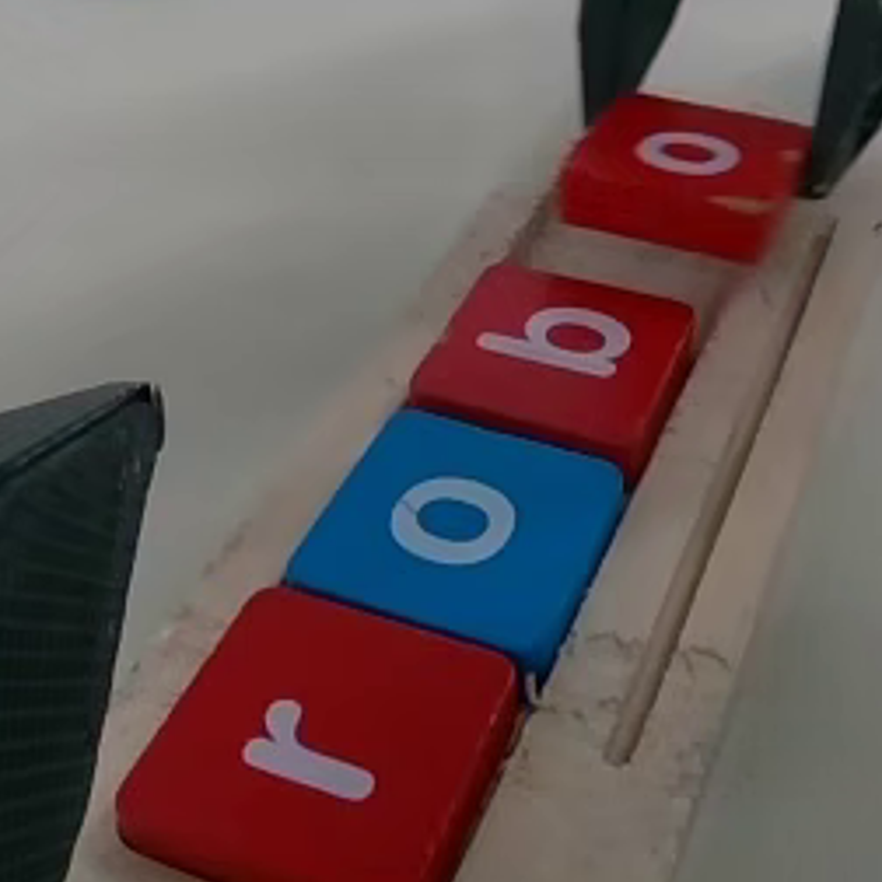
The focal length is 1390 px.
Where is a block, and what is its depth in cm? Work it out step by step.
Pixel: (316, 771)
Endpoints: (181, 700), (477, 817)
Apparent size = √((477 - 181)² + (817 - 700)²) = 318 px
Actual size ≈ 3.0 cm
Distance from the camera = focal length · actual size / apparent size = 1390 · 3.0 / 318 = 13.1 cm
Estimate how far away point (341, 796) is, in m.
0.12
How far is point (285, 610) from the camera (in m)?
0.14
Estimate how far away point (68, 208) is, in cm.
22.2
